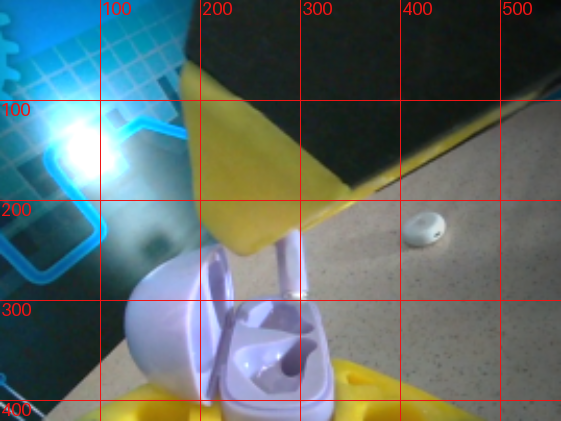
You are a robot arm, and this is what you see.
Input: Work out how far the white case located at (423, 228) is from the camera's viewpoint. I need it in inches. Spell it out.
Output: eighteen inches
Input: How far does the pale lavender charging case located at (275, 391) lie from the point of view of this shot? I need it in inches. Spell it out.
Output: three inches
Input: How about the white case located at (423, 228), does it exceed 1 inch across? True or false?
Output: true
